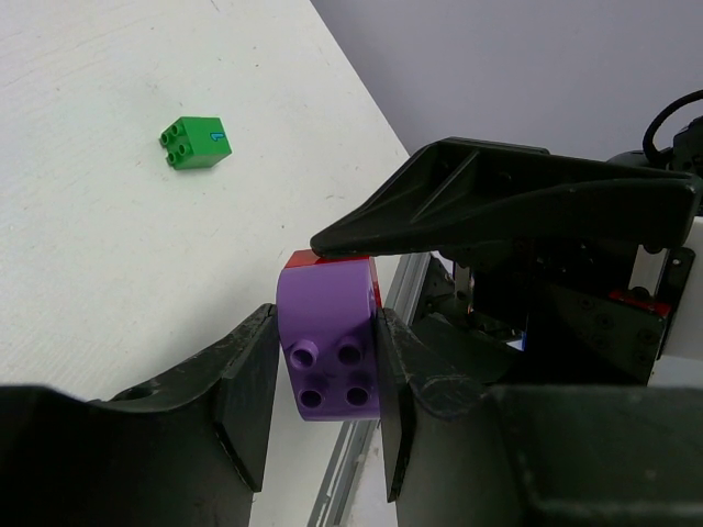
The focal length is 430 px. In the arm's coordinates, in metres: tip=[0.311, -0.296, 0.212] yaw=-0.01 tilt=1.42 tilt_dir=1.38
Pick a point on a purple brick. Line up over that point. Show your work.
Purple brick: pixel (325, 299)
Spot straight below the gripper: (327, 316)
Offset right in the picture ~ -0.005 m
Offset up in the picture ~ 0.004 m
Picture right, in the arm's axes = (cos(yaw), sin(yaw)) = (cos(-0.01), sin(-0.01)) = (1.000, -0.010)
Picture up, in the arm's axes = (-sin(yaw), cos(yaw)) = (0.010, 1.000)
Move = offset right * picture right + offset up * picture up = -0.005 * (1.000, -0.010) + 0.004 * (0.010, 1.000) = (-0.005, 0.004) m
New position = tip + move = (0.311, -0.296) + (-0.005, 0.004) = (0.306, -0.292) m
Distance to move = sqrt((-0.005)**2 + 0.004**2) = 0.006 m
Lined up before the move (within 0.02 m)? 0.006 < 0.02, so yes
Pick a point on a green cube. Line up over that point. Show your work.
Green cube: pixel (196, 143)
Spot straight below the gripper: (327, 316)
Offset right in the picture ~ 0.017 m, after correcting for the viewing angle (in raw pixels, the point is left of the landing spot)
Offset up in the picture ~ 0.186 m
Picture right, in the arm's axes = (cos(yaw), sin(yaw)) = (cos(-0.01), sin(-0.01)) = (1.000, -0.010)
Picture up, in the arm's axes = (-sin(yaw), cos(yaw)) = (0.010, 1.000)
Move = offset right * picture right + offset up * picture up = 0.017 * (1.000, -0.010) + 0.186 * (0.010, 1.000) = (0.019, 0.186) m
New position = tip + move = (0.311, -0.296) + (0.019, 0.186) = (0.330, -0.110) m
Distance to move = sqrt(0.019**2 + 0.186**2) = 0.187 m
Lined up before the move (within 0.02 m)? 0.187 >= 0.02, so no
